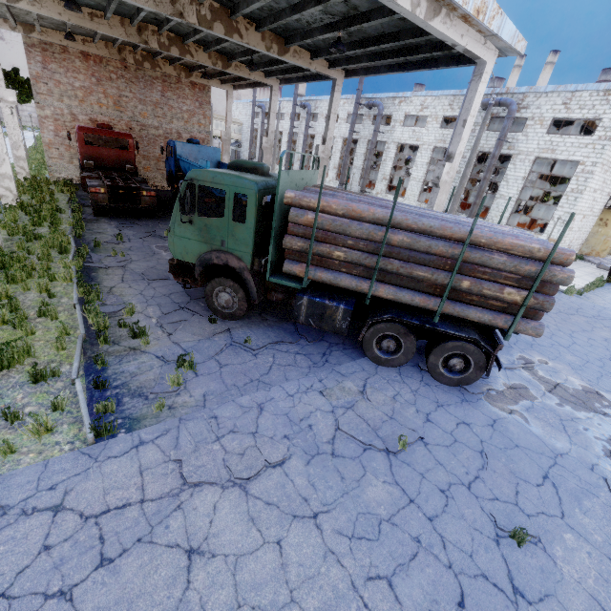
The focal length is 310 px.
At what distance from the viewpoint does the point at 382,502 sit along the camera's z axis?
179 inches

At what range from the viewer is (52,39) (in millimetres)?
17078

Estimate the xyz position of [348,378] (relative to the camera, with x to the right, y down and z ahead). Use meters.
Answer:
(1.00, 1.67, 7.00)

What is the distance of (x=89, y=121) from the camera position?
2000 centimetres

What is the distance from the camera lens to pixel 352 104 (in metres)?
36.7

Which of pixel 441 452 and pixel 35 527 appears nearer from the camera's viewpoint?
pixel 35 527

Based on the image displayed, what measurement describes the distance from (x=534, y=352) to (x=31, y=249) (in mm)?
16416

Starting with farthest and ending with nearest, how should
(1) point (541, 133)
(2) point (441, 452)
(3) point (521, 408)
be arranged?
(1) point (541, 133)
(3) point (521, 408)
(2) point (441, 452)

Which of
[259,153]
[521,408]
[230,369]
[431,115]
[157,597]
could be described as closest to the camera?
[157,597]

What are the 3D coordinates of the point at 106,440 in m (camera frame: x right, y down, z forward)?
(-3.07, 2.08, 4.71)

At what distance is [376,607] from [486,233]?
587cm

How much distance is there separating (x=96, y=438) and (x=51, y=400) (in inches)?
39.6

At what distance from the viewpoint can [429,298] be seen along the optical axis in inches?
255

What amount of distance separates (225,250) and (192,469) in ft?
15.7

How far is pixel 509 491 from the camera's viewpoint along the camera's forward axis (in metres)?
5.04

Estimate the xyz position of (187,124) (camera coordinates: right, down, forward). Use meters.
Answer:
(-8.91, -13.68, 23.09)

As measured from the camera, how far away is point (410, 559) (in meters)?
3.93

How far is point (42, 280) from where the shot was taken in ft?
28.5

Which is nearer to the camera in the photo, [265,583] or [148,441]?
[265,583]

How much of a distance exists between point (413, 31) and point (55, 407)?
1276cm

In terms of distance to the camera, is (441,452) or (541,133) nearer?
(441,452)

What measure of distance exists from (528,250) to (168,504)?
23.2 feet

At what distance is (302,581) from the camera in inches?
140
